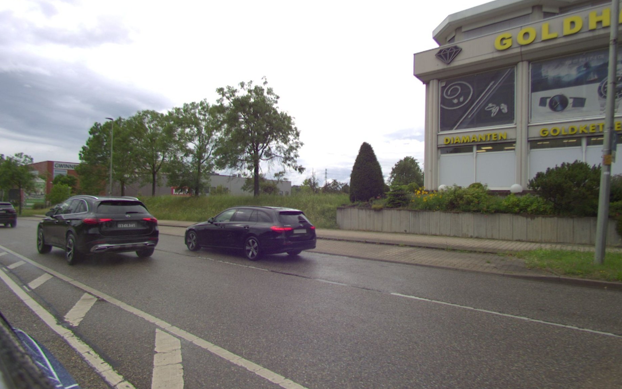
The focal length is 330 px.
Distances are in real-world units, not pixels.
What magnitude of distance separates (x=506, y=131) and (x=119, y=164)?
40.3m

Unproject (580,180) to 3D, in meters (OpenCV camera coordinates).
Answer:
(9.83, -0.50, 12.24)

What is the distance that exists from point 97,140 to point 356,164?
3992cm

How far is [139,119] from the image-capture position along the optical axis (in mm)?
41322

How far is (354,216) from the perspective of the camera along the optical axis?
1873 cm

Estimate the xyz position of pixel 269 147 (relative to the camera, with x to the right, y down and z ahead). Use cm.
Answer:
(-386, -424, 3086)

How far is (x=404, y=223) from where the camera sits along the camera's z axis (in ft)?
55.3

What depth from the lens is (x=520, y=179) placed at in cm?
1834

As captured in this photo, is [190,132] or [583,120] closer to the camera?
[583,120]

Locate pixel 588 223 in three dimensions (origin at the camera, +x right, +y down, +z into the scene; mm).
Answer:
(10188, 1026, 12335)

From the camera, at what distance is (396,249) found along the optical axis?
1123 centimetres

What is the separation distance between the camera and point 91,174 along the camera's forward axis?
44.5 metres

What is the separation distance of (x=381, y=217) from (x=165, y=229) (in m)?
12.4

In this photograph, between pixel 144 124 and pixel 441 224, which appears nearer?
pixel 441 224

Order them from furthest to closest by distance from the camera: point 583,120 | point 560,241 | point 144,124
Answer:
point 144,124, point 583,120, point 560,241

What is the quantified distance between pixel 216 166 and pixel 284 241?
66.2 ft

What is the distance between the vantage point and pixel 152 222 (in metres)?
7.30

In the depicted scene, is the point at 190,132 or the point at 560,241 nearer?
the point at 560,241

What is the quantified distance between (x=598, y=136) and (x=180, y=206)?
32.9m

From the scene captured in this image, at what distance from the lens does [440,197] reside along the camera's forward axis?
1627 cm

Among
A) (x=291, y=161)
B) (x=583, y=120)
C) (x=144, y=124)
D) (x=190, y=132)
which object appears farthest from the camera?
(x=144, y=124)

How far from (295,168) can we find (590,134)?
18.1 m

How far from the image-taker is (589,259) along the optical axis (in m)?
8.03
